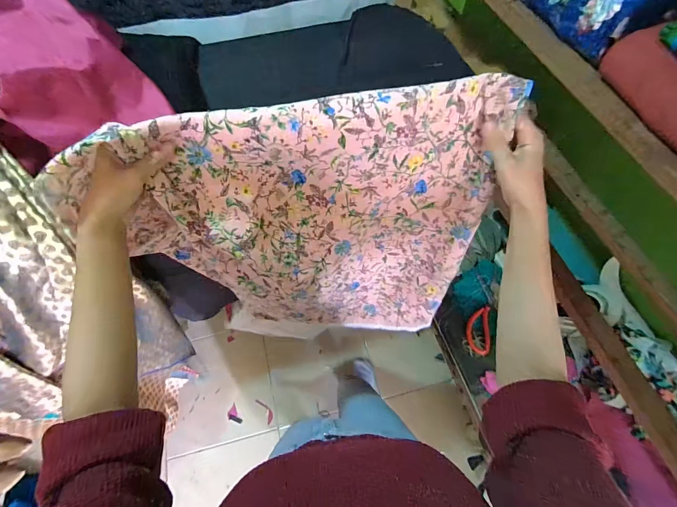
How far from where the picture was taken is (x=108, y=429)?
0.293 metres

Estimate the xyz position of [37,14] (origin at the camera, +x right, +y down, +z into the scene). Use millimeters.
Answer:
(-520, -414, 542)

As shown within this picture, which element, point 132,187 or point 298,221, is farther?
point 298,221

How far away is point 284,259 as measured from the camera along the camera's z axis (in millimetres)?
455

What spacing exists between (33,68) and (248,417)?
114.1 cm

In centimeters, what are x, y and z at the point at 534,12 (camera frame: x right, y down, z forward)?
(29.0, -35.8, 48.8)

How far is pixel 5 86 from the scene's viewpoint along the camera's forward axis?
1.510 ft

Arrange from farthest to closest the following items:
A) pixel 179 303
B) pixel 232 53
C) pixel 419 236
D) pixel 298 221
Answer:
pixel 179 303 → pixel 232 53 → pixel 419 236 → pixel 298 221

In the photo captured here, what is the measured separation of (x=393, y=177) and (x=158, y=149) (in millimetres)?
280

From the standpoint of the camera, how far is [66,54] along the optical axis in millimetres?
524

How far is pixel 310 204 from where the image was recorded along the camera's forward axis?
0.432m

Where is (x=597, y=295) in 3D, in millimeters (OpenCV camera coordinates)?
(565, 92, 732)

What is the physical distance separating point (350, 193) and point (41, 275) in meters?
0.541

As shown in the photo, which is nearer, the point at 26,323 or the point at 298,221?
the point at 298,221

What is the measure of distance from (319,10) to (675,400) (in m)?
1.247

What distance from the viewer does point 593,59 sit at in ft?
1.428

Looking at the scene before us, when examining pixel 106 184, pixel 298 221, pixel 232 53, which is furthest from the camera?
pixel 232 53

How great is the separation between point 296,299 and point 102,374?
280 millimetres

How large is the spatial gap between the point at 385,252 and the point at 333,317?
0.237 metres

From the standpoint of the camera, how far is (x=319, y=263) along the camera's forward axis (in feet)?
1.563

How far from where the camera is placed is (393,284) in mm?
628

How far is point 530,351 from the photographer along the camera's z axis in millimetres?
378
